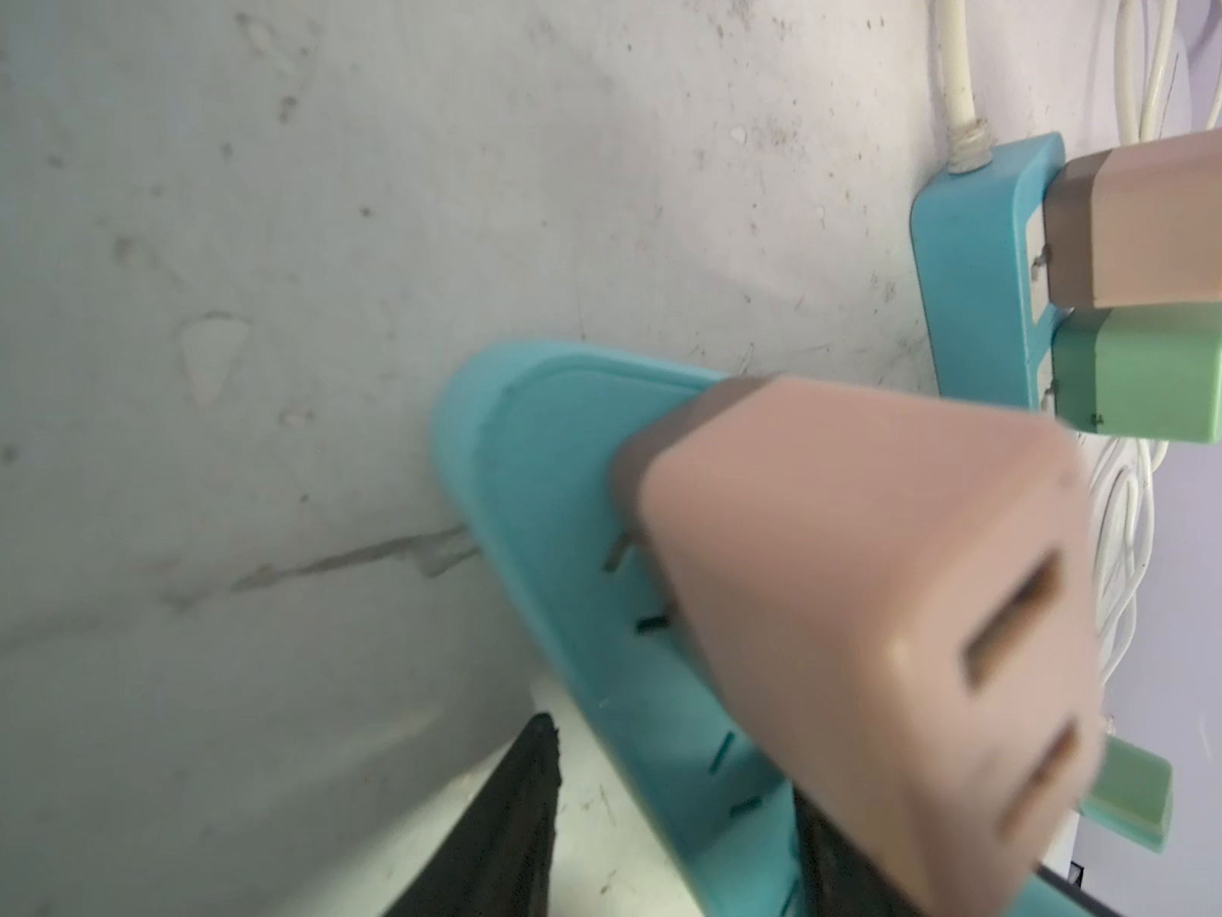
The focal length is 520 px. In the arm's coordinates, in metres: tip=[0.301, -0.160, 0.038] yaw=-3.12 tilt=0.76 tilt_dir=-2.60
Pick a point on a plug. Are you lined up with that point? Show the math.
Plug: at (1149, 208)
Spot straight below the gripper: (603, 688)
Error right in the picture ~ 0.145 m
Error up in the picture ~ 0.108 m
Picture right, in the arm's axes = (cos(yaw), sin(yaw)) = (cos(-3.12), sin(-3.12)) = (-1.000, -0.022)
Picture up, in the arm's axes = (-sin(yaw), cos(yaw)) = (0.022, -1.000)
Move = error right * picture right + error up * picture up = 0.145 * (-1.000, -0.022) + 0.108 * (0.022, -1.000) = (-0.143, -0.111) m
Target = tip + move = (0.301, -0.160) + (-0.143, -0.111) = (0.158, -0.271) m
Length of the move = sqrt((-0.143)**2 + (-0.111)**2) = 0.181 m
Lined up (within 0.02 m)? 0.181 >= 0.02, so no
